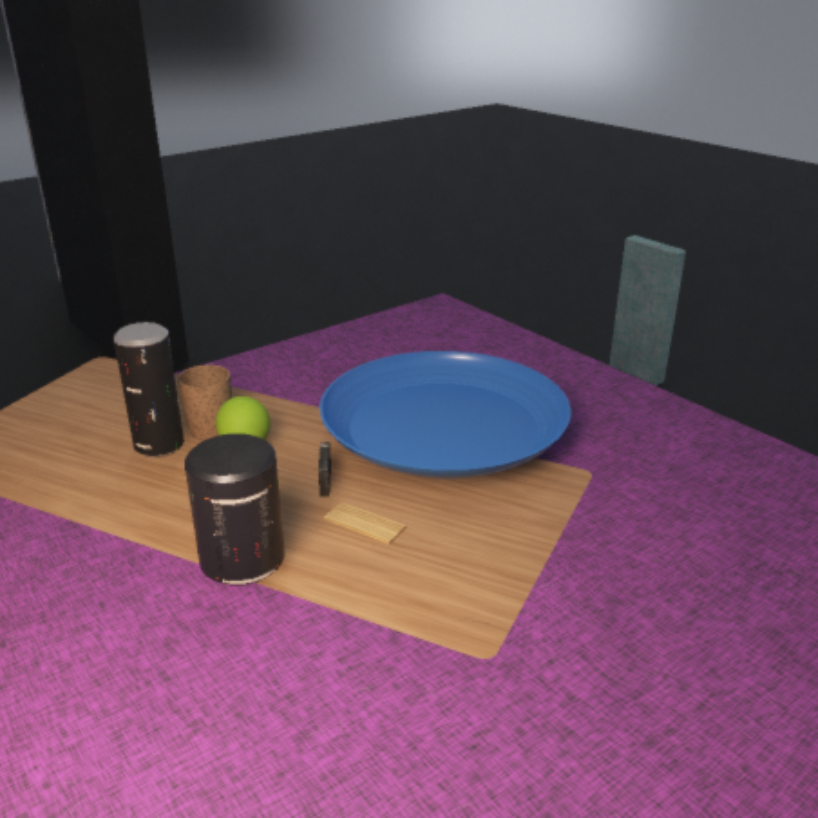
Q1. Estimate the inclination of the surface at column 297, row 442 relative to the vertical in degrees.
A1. 90

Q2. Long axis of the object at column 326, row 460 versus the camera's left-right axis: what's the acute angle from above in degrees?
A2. 87

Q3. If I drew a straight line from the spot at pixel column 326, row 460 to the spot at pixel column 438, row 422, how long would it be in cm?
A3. 16.9

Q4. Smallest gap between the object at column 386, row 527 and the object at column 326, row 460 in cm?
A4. 1.8

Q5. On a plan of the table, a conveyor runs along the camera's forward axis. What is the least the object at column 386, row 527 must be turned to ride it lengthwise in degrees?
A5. 58

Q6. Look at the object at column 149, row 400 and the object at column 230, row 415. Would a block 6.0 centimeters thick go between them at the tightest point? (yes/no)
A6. No

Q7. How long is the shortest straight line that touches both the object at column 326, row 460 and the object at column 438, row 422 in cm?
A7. 0.8

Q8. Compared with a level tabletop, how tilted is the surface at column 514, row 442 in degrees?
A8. 0

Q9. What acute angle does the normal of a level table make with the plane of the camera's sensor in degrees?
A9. 29

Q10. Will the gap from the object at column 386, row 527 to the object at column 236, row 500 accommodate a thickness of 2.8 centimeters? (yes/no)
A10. Yes

